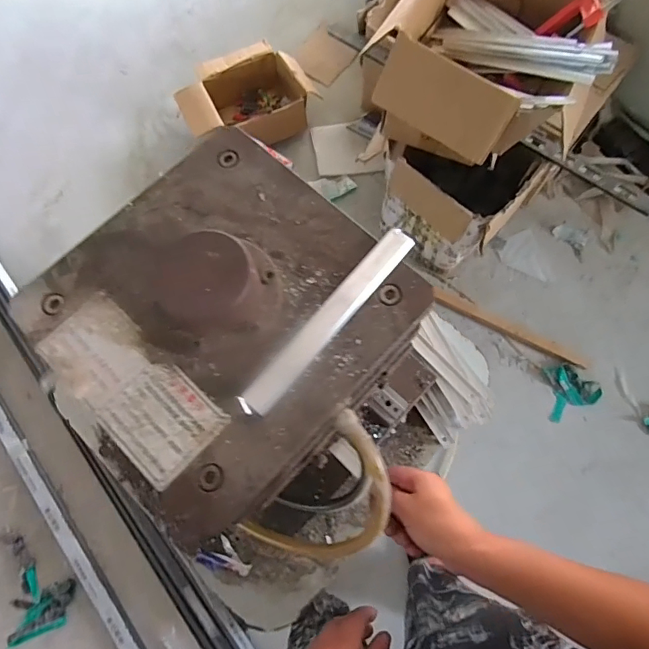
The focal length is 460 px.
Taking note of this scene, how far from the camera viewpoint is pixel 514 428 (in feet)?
4.603

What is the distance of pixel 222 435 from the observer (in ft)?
0.977

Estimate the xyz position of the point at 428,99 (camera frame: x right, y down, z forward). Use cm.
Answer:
(23.6, -51.3, 105.4)

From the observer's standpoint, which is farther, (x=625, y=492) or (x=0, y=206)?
(x=0, y=206)

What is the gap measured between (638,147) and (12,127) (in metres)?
2.325

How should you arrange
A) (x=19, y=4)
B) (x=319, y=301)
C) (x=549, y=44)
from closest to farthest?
(x=319, y=301)
(x=549, y=44)
(x=19, y=4)

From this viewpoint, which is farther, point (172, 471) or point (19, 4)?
point (19, 4)

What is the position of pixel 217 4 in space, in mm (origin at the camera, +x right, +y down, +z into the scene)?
(-461, -1378, 1994)

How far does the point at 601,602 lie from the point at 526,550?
5.9 cm

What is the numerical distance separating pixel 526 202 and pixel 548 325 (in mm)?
437

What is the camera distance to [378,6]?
4.888 feet

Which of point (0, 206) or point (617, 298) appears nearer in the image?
point (617, 298)

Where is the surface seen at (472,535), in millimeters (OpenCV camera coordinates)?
(127, 182, 398)

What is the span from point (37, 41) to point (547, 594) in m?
2.577

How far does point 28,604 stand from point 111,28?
216.4cm

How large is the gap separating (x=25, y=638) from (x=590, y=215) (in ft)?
7.119

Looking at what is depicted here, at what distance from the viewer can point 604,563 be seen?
129.5 cm

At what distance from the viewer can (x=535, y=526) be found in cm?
134.1

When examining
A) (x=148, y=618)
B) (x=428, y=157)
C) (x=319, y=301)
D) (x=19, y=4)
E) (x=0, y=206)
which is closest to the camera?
(x=319, y=301)

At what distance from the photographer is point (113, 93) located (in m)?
1.813

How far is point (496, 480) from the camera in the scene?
1386mm

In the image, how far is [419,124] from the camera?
1099 mm

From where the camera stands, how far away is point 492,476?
54.70 inches
